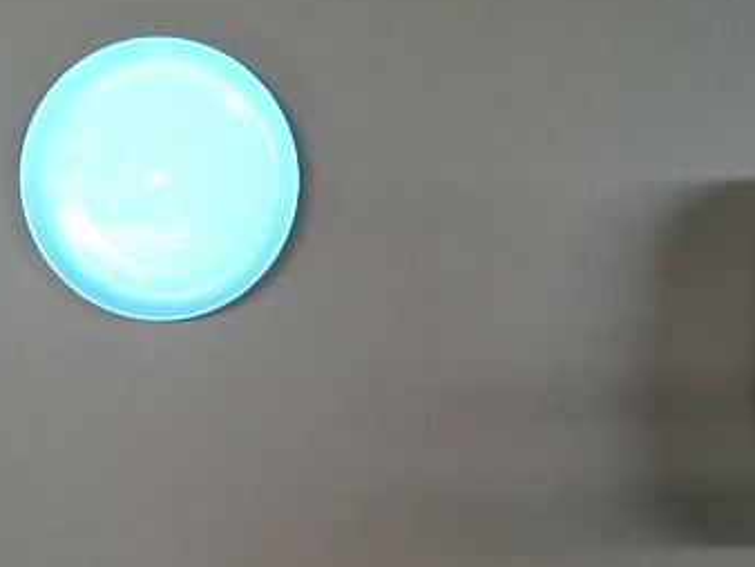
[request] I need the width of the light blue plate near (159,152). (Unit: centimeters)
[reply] 18.5 centimeters
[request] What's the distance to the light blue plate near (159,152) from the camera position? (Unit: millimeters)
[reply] 586 millimeters
